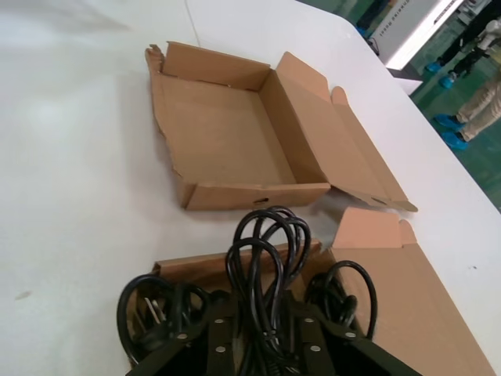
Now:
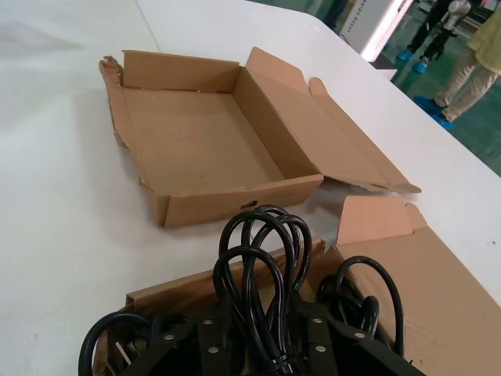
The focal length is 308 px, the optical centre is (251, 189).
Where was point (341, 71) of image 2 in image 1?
[365, 82]
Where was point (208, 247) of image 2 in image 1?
[222, 232]
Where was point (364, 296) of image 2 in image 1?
[347, 295]
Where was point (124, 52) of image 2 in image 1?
[168, 42]
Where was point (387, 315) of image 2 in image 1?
[364, 314]
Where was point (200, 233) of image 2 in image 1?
[216, 218]
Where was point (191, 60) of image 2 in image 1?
[227, 58]
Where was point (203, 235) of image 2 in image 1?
[218, 221]
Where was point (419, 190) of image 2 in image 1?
[416, 210]
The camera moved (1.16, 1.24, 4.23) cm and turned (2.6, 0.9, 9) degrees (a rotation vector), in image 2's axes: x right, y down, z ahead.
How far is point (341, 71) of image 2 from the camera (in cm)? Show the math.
In image 1: (365, 82)
Lens distortion: small
Corrected for the turn = (365, 82) rotated by (-2.6, -0.9, -9) degrees = (341, 82)
Shift in y = 82 - 71 = 11 px
Pixels from centre = 82 - 189 = -107 px
Depth = (focal length * move down - pixels from centre * move ahead) / shift = (308 * 1.24 - (-107) * 4.23) / 11 = (381.92 - (-452.61)) / 11 = 834.53 / 11 = 75.9 cm
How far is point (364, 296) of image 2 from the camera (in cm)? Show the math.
In image 1: (347, 295)
Lens distortion: small
Corrected for the turn = (347, 295) rotated by (-2.6, -0.9, -9) degrees = (360, 294)
Shift in x = 360 - 364 = -4 px, too small to triangulate
Depth: about 25.0 cm
